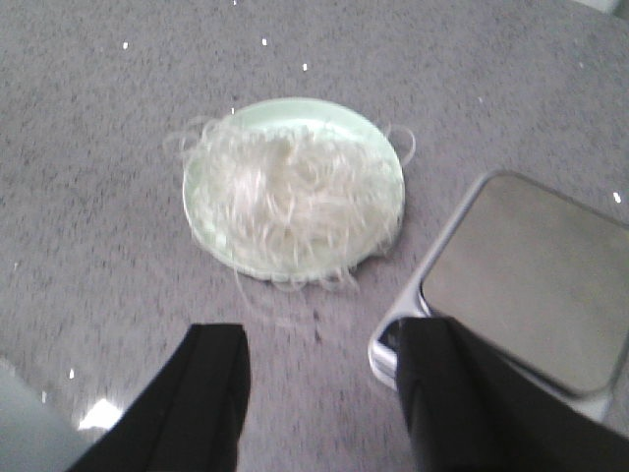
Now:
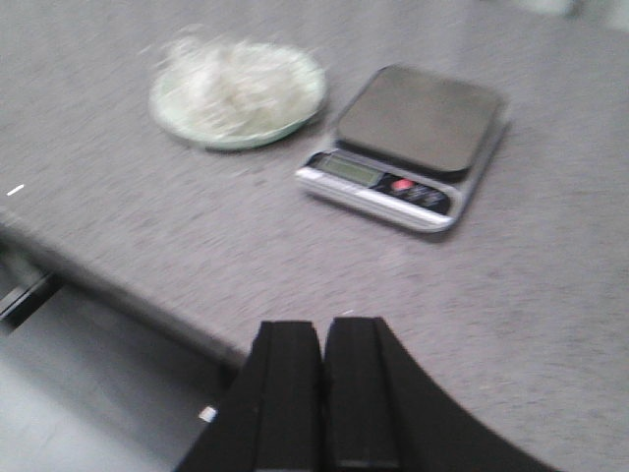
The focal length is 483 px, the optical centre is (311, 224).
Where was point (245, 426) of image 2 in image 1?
on the gripper
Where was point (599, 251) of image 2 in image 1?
out of view
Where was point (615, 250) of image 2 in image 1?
out of view
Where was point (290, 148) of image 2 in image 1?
[359, 280]
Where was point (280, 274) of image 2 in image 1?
out of view
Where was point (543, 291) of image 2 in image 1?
out of view
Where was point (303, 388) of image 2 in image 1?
on the gripper
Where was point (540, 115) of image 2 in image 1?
out of view
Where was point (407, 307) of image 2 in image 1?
out of view
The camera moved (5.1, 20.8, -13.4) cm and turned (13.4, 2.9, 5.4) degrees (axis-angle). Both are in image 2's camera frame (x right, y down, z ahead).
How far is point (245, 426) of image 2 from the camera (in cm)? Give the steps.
Match in image 1: it moves with the camera, so can't triangulate
Depth by eye ≈ 7.4 cm
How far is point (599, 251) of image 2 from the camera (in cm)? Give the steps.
Match in image 1: out of view, so can't triangulate
Depth by eye ≈ 40.3 cm
